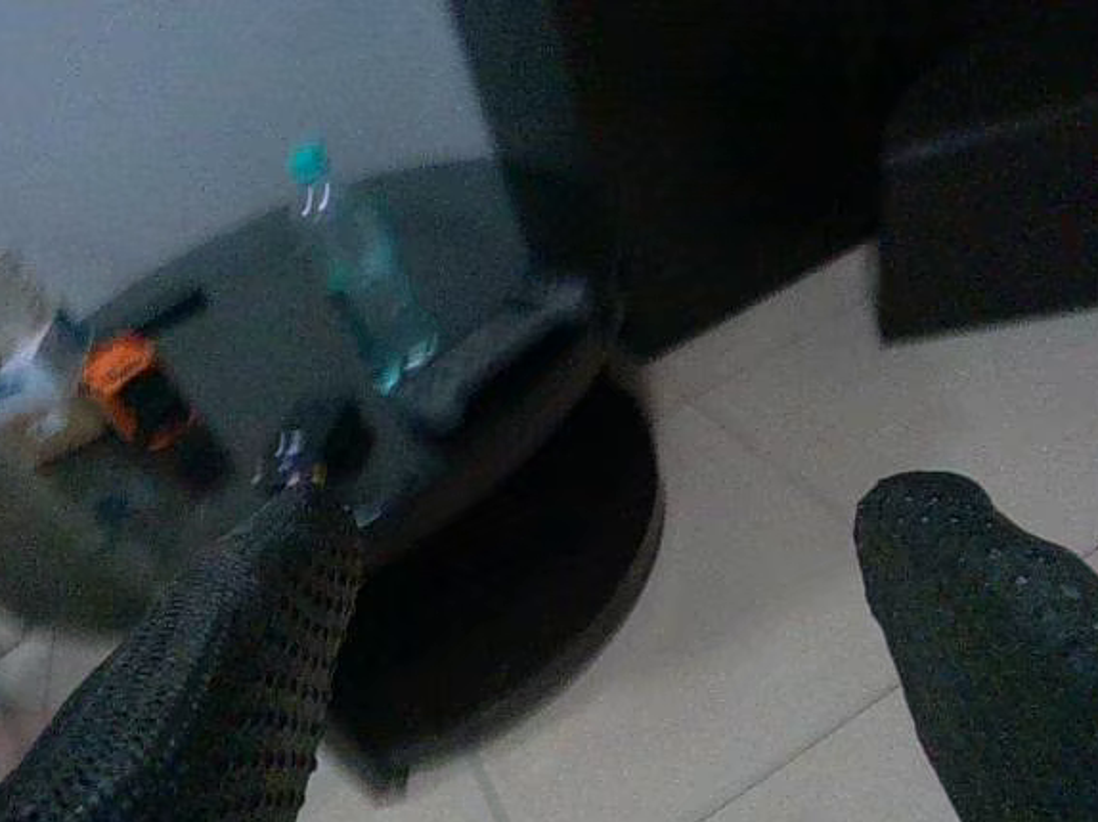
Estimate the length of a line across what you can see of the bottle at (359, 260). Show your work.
Actual span ≈ 7.1 cm
Edge pixels: (323, 278), (395, 243)
Span in the image = √((395 − 323)² + (278 − 243)²) = 80 px
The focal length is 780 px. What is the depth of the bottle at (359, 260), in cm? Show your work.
Depth = focal length × actual span / span in the image = 780 × 7.1 / 80 = 69.2 cm
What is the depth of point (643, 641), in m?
0.942
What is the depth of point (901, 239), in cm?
104.6
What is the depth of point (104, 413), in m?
0.840
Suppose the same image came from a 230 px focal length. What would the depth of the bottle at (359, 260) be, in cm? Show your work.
Depth = focal length × actual span / span in the image = 230 × 7.1 / 80 = 20.4 cm
